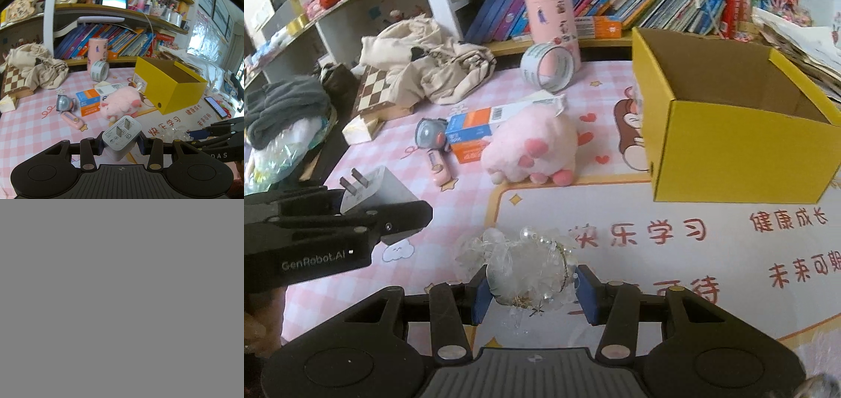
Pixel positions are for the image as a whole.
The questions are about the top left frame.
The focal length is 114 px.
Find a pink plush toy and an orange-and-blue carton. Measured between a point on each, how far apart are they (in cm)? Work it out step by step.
Pink plush toy: pixel (120, 104), depth: about 26.4 cm
Orange-and-blue carton: pixel (90, 102), depth: about 28.2 cm
Difference in the image plane: about 7.8 cm
Depth difference = 28.2 - 26.4 = 1.8 cm
Distance = sqrt(difference in the image plane^2 + depth difference^2) = sqrt(7.8^2 + 1.8^2) = 8.0 cm
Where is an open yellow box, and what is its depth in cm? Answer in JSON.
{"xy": [169, 86], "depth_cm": 30.3}
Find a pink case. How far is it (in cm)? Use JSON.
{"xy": [71, 121], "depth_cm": 25.8}
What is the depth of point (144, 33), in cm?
62.1
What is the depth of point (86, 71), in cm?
51.0
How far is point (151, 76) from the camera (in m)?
0.368
